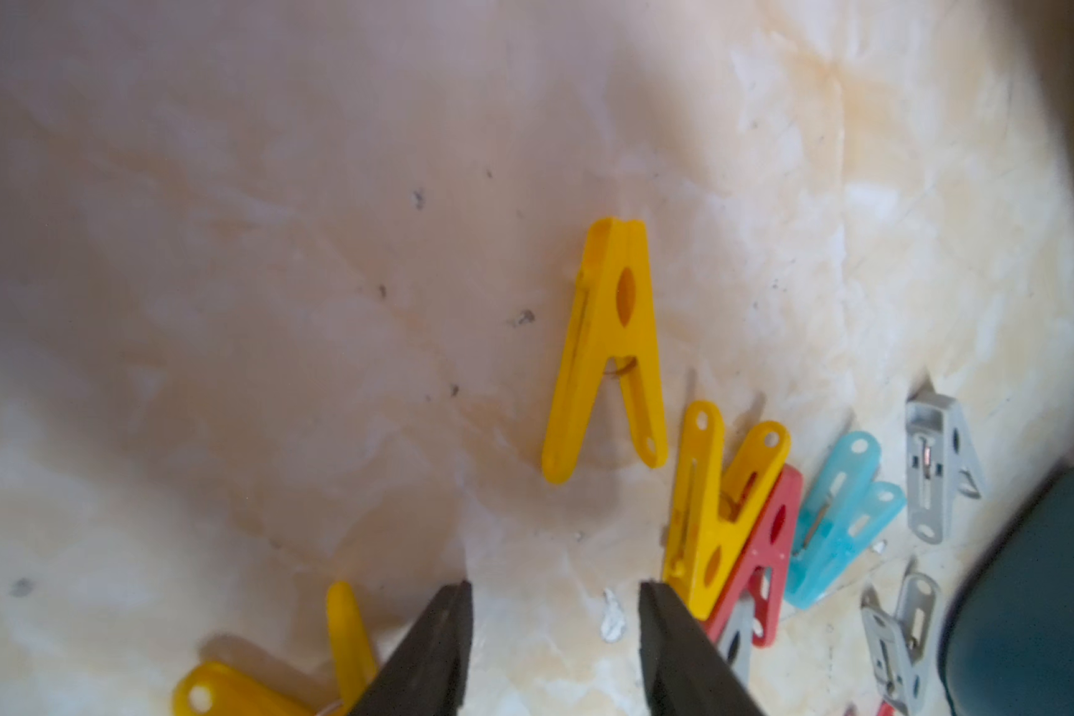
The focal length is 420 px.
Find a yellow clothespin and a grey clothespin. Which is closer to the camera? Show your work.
Yellow clothespin: at (610, 330), depth ≈ 9.1 cm
Grey clothespin: at (942, 457), depth ≈ 14.8 cm
Depths: 9.1 < 14.8
Answer: yellow clothespin
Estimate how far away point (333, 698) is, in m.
0.09
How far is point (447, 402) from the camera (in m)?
0.09
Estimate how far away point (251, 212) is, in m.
0.07
